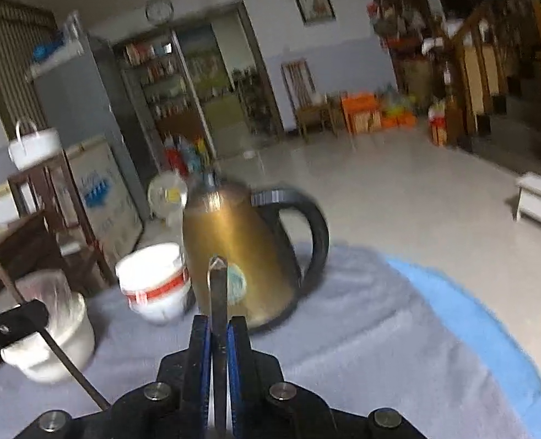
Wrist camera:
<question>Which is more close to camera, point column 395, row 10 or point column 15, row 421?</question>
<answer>Point column 15, row 421</answer>
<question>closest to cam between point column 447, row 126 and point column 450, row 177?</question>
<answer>Point column 450, row 177</answer>
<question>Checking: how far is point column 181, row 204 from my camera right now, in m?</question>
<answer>Approximately 2.62 meters</answer>
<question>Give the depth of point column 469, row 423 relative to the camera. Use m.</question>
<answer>Approximately 0.26 meters</answer>
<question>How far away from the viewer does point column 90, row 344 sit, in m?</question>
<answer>Approximately 0.48 meters</answer>
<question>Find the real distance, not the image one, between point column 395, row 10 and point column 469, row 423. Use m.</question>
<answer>Approximately 5.25 meters</answer>
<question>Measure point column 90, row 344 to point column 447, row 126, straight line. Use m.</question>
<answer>Approximately 3.22 meters</answer>
